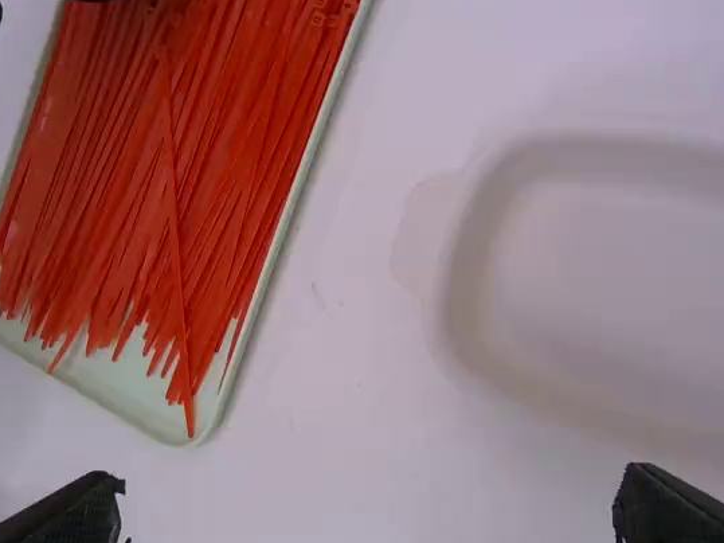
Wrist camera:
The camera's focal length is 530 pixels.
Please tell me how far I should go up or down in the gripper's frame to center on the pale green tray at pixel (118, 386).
down: 14.1 cm
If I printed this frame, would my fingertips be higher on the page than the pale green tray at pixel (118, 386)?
no
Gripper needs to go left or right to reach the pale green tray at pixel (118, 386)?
left
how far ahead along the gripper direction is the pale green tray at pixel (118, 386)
approx. 23.8 cm
